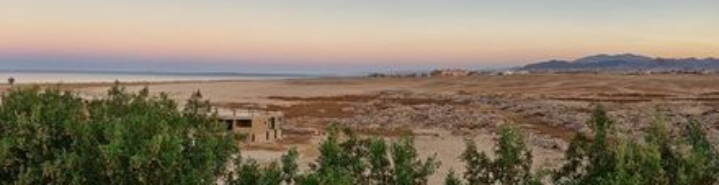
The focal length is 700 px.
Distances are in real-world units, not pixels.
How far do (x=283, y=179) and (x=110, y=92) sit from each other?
252 inches

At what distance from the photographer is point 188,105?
14.4 meters

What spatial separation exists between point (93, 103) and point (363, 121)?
36195 millimetres

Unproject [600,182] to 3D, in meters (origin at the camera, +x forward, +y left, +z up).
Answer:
(7.23, -2.59, -0.97)

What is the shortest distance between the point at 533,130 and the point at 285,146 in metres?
14.6

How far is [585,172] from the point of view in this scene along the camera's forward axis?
26.3 feet

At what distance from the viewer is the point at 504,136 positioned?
846 centimetres

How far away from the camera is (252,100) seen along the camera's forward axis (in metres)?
79.8

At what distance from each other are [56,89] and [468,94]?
2502 inches

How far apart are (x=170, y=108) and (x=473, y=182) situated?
26.8 feet

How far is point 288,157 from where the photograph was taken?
10122mm

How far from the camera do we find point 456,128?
146 feet

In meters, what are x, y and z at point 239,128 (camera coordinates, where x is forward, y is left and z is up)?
(39.45, 6.12, -1.89)

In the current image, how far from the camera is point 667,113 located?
46.6 m

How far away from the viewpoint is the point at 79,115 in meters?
13.4

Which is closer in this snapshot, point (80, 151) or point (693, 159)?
point (693, 159)

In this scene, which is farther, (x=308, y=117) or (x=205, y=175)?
(x=308, y=117)

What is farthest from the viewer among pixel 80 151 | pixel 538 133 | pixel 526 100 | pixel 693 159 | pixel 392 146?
pixel 526 100

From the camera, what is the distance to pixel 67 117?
12791 millimetres

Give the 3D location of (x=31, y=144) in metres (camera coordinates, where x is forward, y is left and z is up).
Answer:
(11.92, 4.89, -0.78)

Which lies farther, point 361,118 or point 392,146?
point 361,118

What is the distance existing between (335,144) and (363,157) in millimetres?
420

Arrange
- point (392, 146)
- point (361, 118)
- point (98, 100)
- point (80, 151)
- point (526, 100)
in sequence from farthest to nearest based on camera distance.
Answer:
point (526, 100) → point (361, 118) → point (98, 100) → point (80, 151) → point (392, 146)
